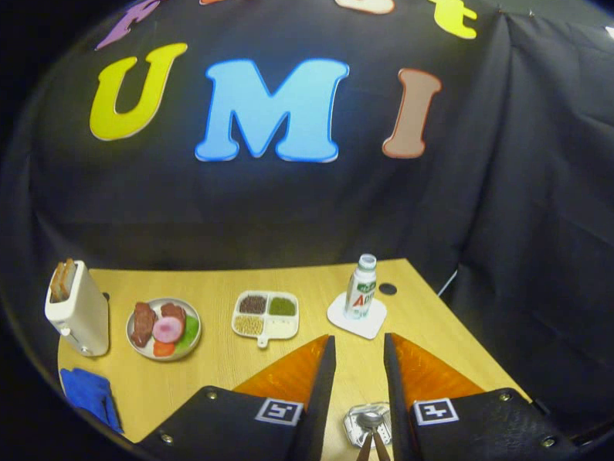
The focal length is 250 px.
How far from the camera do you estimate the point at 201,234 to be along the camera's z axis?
676mm

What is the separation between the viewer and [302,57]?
465 millimetres

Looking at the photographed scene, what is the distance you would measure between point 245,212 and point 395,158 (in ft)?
1.472

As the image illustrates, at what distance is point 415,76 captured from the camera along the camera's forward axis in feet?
1.721

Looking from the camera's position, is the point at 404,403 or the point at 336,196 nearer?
the point at 404,403

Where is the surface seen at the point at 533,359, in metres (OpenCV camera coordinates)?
(0.686, 0.480, 0.455)

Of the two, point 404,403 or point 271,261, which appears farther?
point 271,261

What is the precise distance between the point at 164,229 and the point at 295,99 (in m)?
0.516

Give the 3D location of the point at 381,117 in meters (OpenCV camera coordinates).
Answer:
(0.177, -0.344, 0.583)

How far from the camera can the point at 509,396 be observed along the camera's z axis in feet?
0.152

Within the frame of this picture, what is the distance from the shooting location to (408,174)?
69.0 cm

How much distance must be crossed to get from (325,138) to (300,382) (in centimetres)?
60.8

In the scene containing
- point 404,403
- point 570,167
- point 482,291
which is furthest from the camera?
point 482,291

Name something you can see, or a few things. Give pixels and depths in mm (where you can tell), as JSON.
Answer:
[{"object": "wooden table", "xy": [220, 369], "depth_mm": 423}, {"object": "divided tray", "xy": [265, 315], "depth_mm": 580}, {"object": "white coaster", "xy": [371, 326], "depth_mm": 561}, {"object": "spoon", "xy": [368, 419], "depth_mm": 281}, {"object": "toaster", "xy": [77, 307]}, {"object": "bottle", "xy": [361, 285], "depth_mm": 533}]

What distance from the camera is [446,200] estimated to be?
737 mm

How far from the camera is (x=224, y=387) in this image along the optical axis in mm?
381

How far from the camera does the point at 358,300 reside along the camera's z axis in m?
0.554

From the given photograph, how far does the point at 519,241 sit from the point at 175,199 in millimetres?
999
